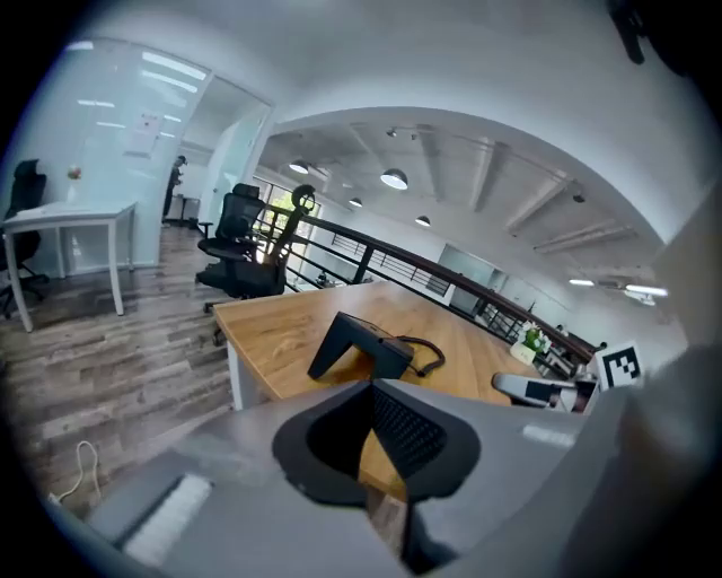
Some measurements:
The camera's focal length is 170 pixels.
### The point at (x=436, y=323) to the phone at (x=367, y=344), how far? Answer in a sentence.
As the crow flies, the point at (x=436, y=323) to the phone at (x=367, y=344) is 1.8 feet.

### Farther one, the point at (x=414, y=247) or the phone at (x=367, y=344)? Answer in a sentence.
Between the point at (x=414, y=247) and the phone at (x=367, y=344), the greater distance from the camera belongs to the point at (x=414, y=247).

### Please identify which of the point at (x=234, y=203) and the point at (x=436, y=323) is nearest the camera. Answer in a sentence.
Of the point at (x=234, y=203) and the point at (x=436, y=323), the lower depth value goes to the point at (x=436, y=323).

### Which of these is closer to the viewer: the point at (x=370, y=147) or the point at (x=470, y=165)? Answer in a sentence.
Between the point at (x=370, y=147) and the point at (x=470, y=165), the lens is nearest to the point at (x=470, y=165).

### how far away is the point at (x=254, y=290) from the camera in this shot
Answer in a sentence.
Measured from the camera, the point at (x=254, y=290) is 3.3 feet away.

